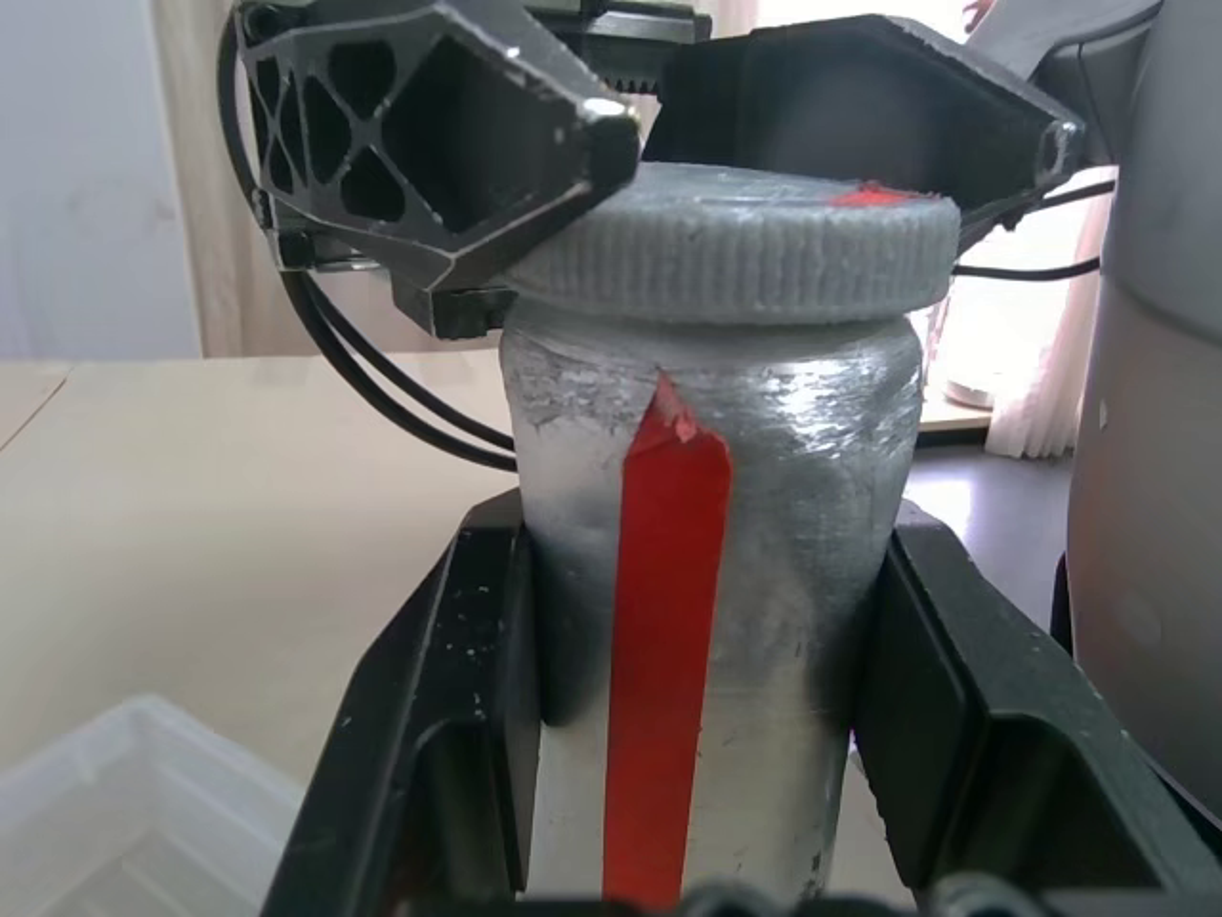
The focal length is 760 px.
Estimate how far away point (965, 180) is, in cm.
7.5
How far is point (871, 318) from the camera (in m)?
0.062
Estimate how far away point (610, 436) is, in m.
0.065
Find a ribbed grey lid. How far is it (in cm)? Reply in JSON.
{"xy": [697, 243], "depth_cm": 5.8}
